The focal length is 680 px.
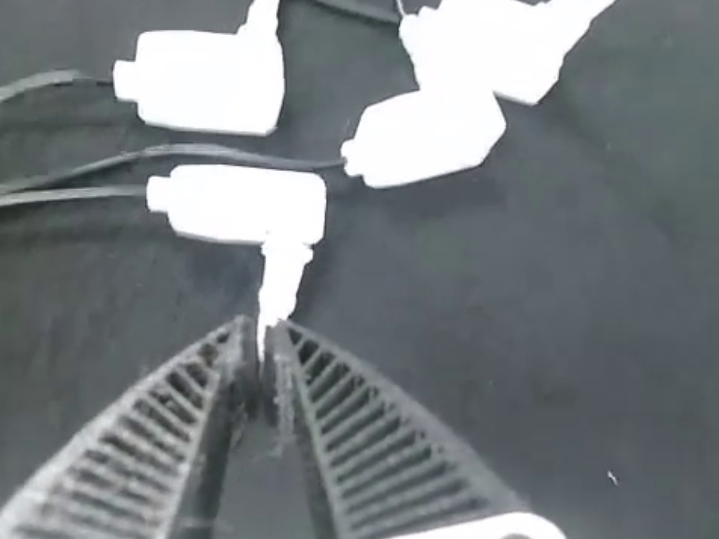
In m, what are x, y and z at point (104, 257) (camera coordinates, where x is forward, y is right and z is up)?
(0.219, -0.083, 0.004)

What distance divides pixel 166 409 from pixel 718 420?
0.229 m

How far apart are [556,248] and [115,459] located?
0.204 meters

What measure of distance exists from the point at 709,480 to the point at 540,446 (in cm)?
6.5

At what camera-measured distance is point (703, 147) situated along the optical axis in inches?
11.53

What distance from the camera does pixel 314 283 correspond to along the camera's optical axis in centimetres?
23.5

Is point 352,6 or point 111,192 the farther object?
point 352,6

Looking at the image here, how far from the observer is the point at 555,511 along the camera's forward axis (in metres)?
0.240

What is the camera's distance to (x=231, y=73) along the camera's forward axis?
21.7cm

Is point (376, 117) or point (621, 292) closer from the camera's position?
point (376, 117)

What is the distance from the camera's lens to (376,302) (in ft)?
0.787

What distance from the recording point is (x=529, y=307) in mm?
255

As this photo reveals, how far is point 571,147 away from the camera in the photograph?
276 mm

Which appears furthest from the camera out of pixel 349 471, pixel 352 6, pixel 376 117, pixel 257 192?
pixel 352 6

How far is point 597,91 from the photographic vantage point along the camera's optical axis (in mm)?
286

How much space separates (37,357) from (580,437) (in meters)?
0.183

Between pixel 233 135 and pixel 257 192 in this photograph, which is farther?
pixel 233 135

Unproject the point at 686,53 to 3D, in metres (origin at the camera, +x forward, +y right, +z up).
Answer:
(0.303, 0.140, 0.093)

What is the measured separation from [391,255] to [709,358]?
0.126 m

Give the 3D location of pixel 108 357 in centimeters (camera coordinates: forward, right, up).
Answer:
(21.2, -7.9, -2.8)

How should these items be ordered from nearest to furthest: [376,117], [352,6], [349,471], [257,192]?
[349,471] → [257,192] → [376,117] → [352,6]

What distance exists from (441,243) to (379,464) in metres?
0.162

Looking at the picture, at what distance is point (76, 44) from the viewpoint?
0.763 ft
